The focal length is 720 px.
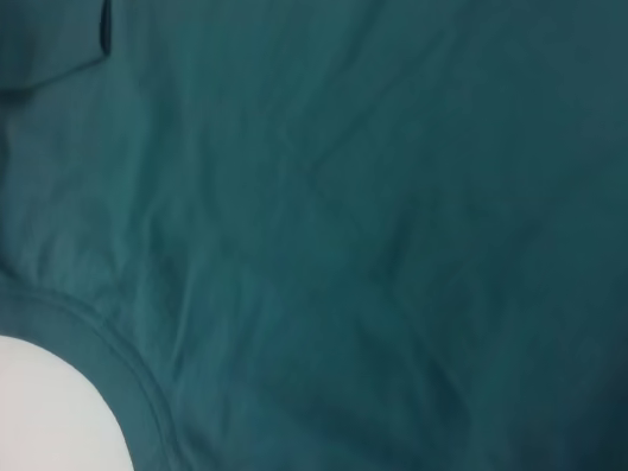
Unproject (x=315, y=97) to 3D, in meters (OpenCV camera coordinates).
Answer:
(0.001, -0.056, 0.294)

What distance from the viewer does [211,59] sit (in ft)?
1.113

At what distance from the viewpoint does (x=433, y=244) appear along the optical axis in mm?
244

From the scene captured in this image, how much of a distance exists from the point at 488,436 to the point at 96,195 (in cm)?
23.7

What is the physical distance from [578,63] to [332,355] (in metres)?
0.129

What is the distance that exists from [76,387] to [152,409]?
0.056 m

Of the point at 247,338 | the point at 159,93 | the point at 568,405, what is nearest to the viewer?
the point at 568,405

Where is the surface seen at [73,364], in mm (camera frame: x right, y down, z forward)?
(-116, 62, 353)

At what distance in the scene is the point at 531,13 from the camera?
241mm

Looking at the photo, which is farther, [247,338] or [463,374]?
[247,338]

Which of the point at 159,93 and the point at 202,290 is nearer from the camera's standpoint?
the point at 202,290

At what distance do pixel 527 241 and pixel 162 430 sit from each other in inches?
6.85

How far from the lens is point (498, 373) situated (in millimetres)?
221

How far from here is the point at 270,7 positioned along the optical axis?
32.3 centimetres

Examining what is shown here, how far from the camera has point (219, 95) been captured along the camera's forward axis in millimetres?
331

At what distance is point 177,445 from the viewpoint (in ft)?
0.980

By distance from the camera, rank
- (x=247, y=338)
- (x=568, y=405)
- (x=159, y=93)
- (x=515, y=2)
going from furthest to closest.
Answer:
(x=159, y=93), (x=247, y=338), (x=515, y=2), (x=568, y=405)

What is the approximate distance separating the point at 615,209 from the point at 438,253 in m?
0.059

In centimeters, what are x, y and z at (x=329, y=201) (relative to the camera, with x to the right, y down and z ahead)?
(0.6, -1.3, 27.7)

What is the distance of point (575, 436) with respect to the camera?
0.204m

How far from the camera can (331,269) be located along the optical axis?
269 mm

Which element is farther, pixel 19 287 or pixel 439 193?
pixel 19 287

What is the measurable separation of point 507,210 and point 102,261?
20.7 centimetres
